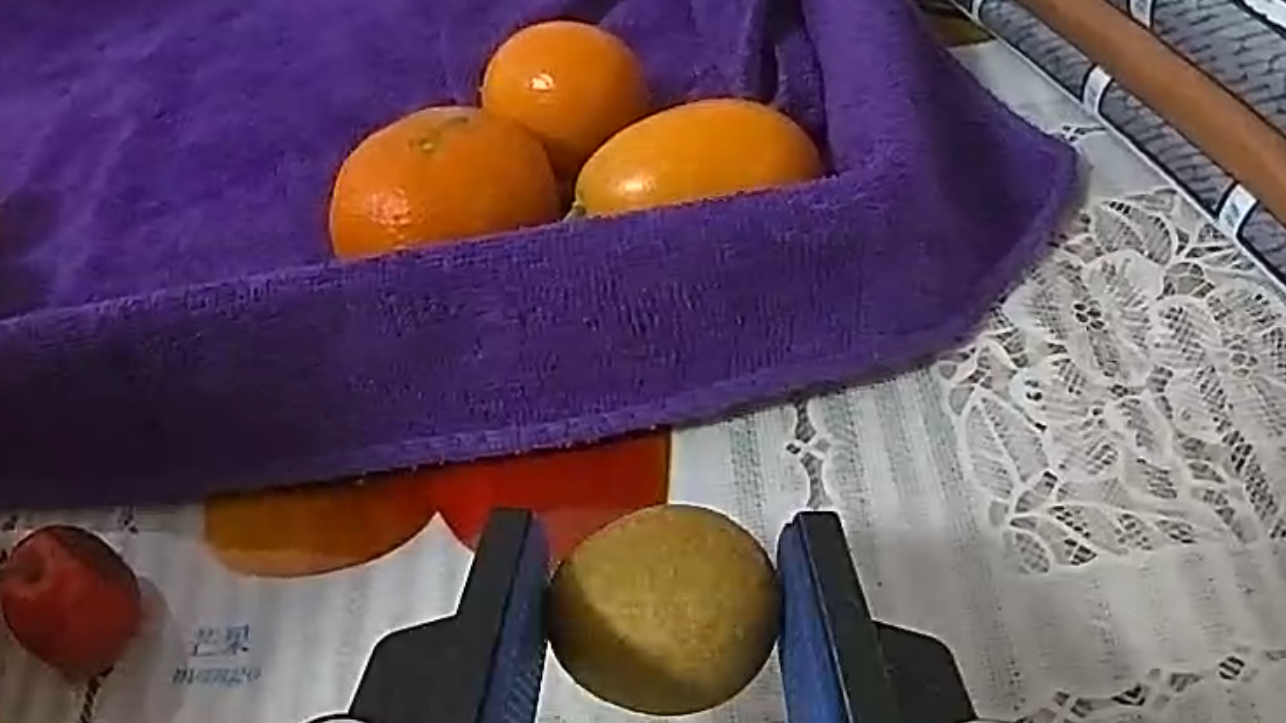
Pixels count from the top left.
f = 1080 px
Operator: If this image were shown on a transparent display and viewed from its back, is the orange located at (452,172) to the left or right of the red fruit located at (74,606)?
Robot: left
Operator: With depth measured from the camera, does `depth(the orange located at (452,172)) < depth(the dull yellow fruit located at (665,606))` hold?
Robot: no
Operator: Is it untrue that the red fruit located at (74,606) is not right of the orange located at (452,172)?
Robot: no
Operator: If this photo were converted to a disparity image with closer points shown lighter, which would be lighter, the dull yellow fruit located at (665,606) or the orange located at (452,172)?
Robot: the dull yellow fruit
